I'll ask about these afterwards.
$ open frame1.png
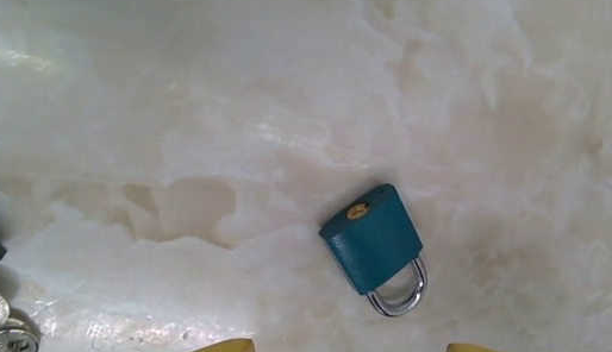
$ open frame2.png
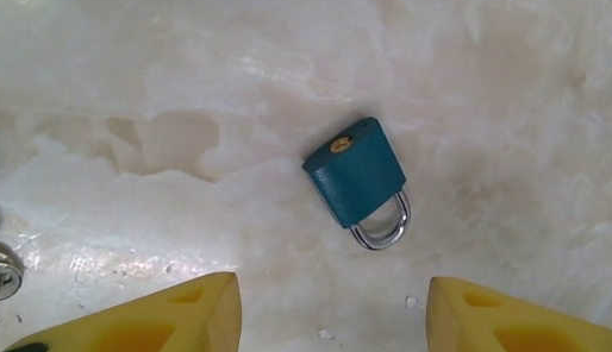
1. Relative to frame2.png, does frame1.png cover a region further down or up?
up
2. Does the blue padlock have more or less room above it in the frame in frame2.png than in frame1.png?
less
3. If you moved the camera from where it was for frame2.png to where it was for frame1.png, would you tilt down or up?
up
